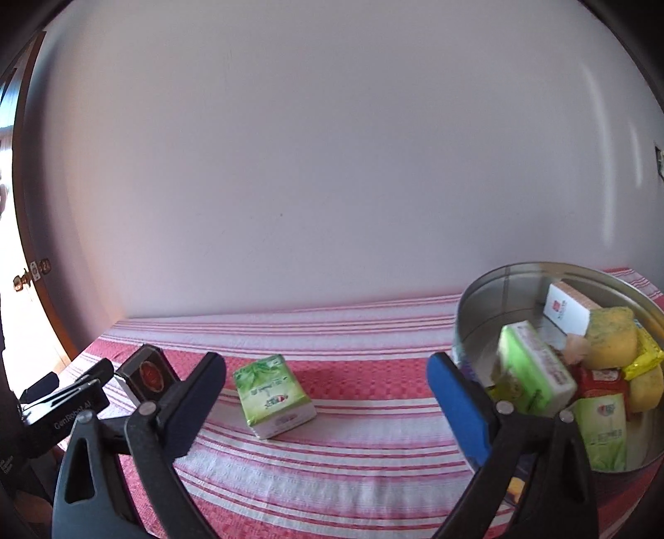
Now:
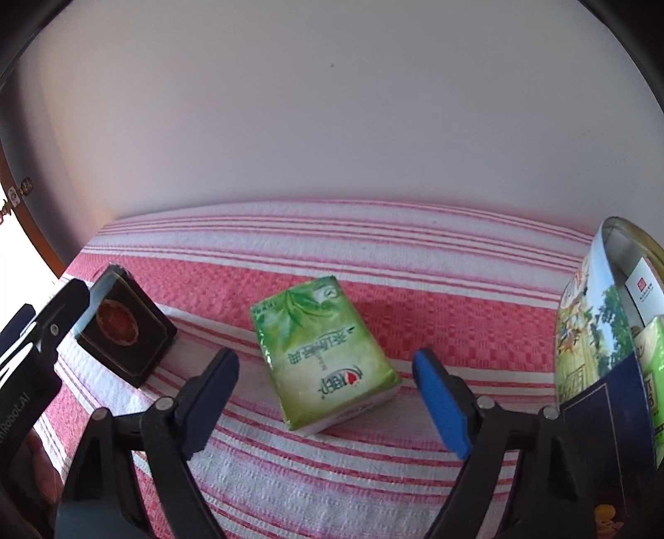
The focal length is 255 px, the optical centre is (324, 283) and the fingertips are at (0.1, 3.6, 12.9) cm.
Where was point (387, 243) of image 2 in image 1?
[323, 335]
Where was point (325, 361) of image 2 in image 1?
[269, 392]
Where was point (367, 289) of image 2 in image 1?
[306, 364]
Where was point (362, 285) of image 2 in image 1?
[303, 362]
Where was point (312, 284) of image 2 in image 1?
[268, 359]
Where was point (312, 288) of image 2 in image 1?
[267, 360]
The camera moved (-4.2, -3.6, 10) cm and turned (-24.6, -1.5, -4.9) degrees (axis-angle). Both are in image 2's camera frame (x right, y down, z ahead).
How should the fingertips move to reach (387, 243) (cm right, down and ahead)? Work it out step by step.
Same point in image 1: (323, 335)
Lens distortion: small
Without the rotation = (323, 335) rotated by (24.6, 1.5, 4.9) degrees = (330, 224)
Parallax in x = 330 - 387 = -57 px
Pixels from centre = 330 - 324 = 6 px
Depth = (focal length × move right - pixels from centre × move ahead) / parallax = (255 × (-4.2) - 6 × 10) / (-57) = (-1071 - 60) / (-57) = -1131 / (-57) = 19.8 cm
Right of the camera = (x - centre x) × depth / focal length = (387 - 324) × 19.8 / 255 = 4.9 cm
Down from the camera = (y - centre y) × depth / focal length = (243 - 283) × 19.8 / 255 = -3.1 cm
From the fingertips = (right, down, depth) - fingertips = (4.9, -3.1, 19.8) - (0.1, 3.6, 12.9) = (4.8, -6.7, 6.9) cm
Would the fingertips close on that exact spot? no
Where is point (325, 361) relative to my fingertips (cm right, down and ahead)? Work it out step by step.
Same point in image 1: (269, 392)
Lens distortion: too large to triangulate
Depth ≈ 10.6 cm
Right of the camera ≈ 0.0 cm
Down from the camera ≈ 3.4 cm
From the fingertips = (right, down, depth) - fingertips = (0.0, 3.4, 10.6) - (0.1, 3.6, 12.9) = (-0.1, -0.2, -2.3) cm
Would the fingertips close on that exact spot? yes
